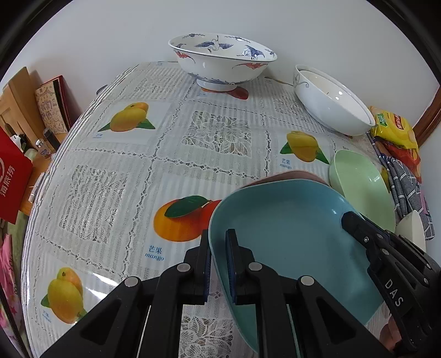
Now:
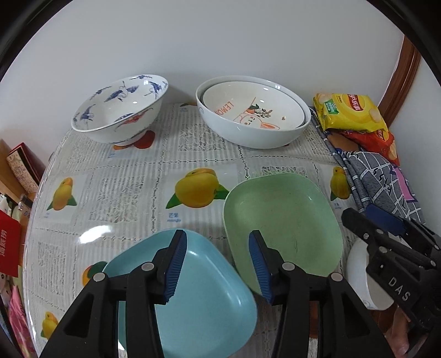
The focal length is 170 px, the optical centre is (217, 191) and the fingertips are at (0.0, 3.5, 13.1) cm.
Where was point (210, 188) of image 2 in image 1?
[313, 148]
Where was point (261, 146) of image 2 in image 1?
[341, 129]
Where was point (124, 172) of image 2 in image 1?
[222, 111]
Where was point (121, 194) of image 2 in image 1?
[225, 129]
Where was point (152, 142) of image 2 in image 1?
[247, 96]
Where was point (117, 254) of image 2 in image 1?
[223, 188]
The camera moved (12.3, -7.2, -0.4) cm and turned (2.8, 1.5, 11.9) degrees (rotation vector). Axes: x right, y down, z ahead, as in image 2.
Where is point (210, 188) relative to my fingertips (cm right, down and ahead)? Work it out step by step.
Match in image 1: (313, 148)
Lens distortion: too large to triangulate
Depth ≈ 21.8 cm
Right of the camera = (x − centre x) × depth / focal length = (210 − 217) × 21.8 / 170 = -0.9 cm
Down from the camera = (y − centre y) × depth / focal length = (188 − 191) × 21.8 / 170 = -0.4 cm
Offset = (right, down, depth) − fingertips = (-0.9, -0.4, 21.8) − (0.0, 3.5, 13.1) = (-0.9, -3.9, 8.7) cm
Would the fingertips close on that exact spot? no
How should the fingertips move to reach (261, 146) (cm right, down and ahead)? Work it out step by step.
Match in image 1: (341, 129)
Lens distortion: too large to triangulate
Depth ≈ 23.7 cm
Right of the camera ≈ 6.4 cm
Down from the camera ≈ -6.7 cm
Offset = (right, down, depth) − fingertips = (6.4, -6.7, 23.7) − (0.0, 3.5, 13.1) = (6.4, -10.2, 10.6) cm
Would the fingertips close on that exact spot? no
